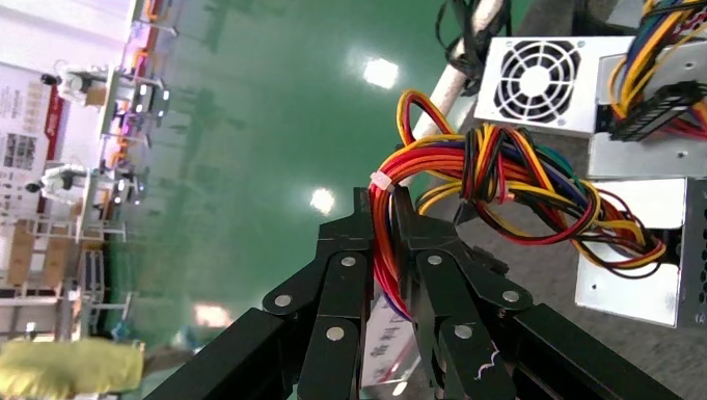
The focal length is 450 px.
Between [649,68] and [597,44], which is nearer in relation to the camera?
[649,68]

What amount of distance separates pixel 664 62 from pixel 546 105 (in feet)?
0.526

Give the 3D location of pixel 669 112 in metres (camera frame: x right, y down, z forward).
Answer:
(0.188, -0.052, 0.268)

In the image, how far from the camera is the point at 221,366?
8.7 centimetres

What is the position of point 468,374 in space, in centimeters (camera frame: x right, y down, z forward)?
(2.1, 3.2, 8.3)

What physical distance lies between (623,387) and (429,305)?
4.1 cm

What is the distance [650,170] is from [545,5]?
0.309 metres

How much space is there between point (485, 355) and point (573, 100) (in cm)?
40.0

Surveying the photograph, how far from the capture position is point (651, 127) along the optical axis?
11.27 inches

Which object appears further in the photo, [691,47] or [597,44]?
[597,44]

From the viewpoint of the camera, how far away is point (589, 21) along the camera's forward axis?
46.4 centimetres

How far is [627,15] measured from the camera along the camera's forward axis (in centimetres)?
41.9

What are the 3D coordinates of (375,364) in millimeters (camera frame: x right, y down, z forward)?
(29, 218, 602)

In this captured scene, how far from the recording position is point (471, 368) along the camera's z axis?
8.5 cm

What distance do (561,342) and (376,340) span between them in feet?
1.708

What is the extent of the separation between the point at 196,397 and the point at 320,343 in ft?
0.082

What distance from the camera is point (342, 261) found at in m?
0.124

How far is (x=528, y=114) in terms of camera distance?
1.486ft

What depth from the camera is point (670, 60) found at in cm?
28.2

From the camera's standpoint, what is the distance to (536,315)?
105 millimetres
